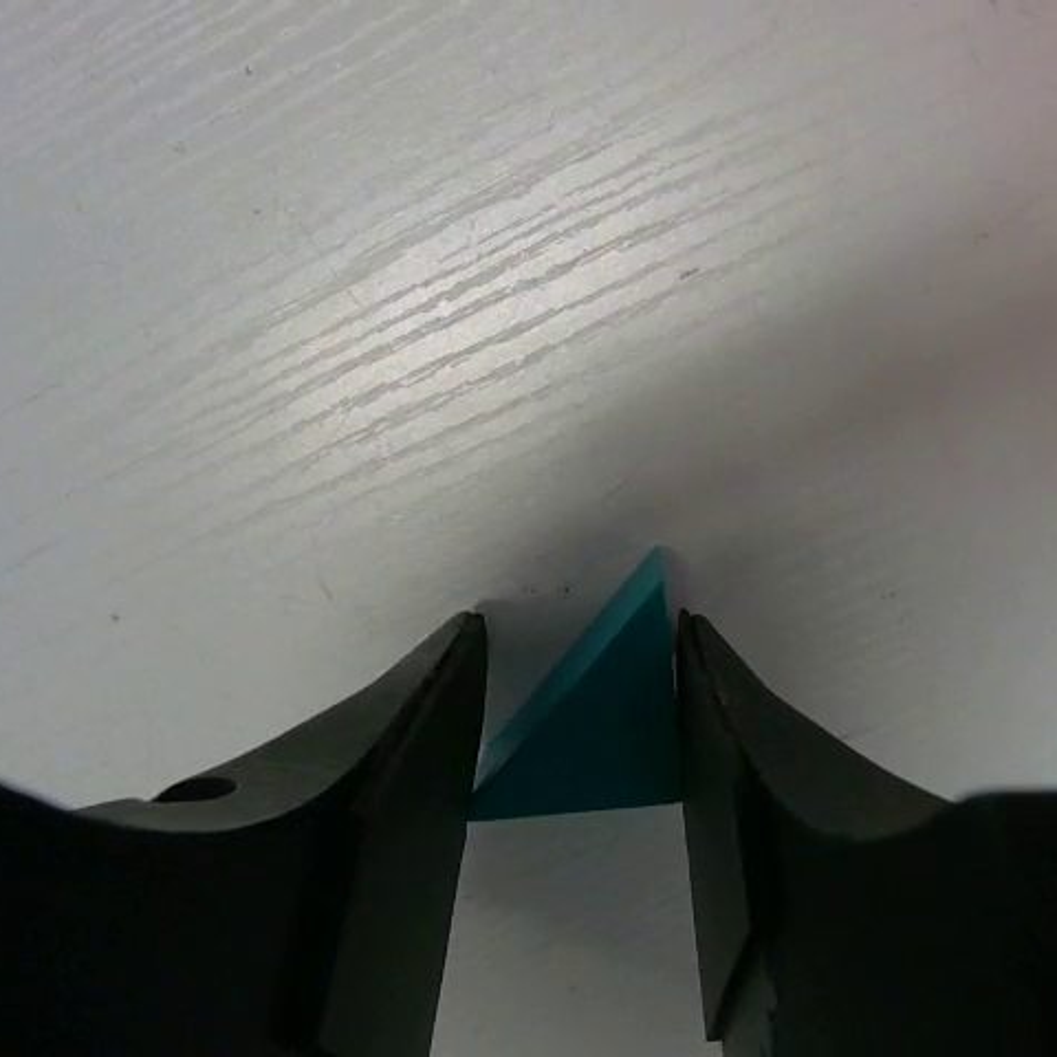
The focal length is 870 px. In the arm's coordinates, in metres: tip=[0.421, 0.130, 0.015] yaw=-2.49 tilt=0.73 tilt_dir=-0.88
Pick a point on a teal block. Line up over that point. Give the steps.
Teal block: at (591, 738)
Where the gripper would land: (582, 637)
Error right in the image ~ 0.002 m
Error up in the image ~ -0.012 m
Image right, in the arm's axes = (cos(yaw), sin(yaw)) = (cos(-2.49), sin(-2.49)) = (-0.795, -0.606)
Image up, in the arm's axes = (-sin(yaw), cos(yaw)) = (0.606, -0.795)
Move = error right * image right + error up * image up = 0.002 * (-0.795, -0.606) + (-0.012) * (0.606, -0.795) = (-0.009, 0.008) m
New position = tip + move = (0.421, 0.130) + (-0.009, 0.008) = (0.412, 0.138) m
Length of the move = sqrt((-0.009)**2 + 0.008**2) = 0.012 m
Lined up already (within 0.02 m)? 0.012 < 0.02, so yes
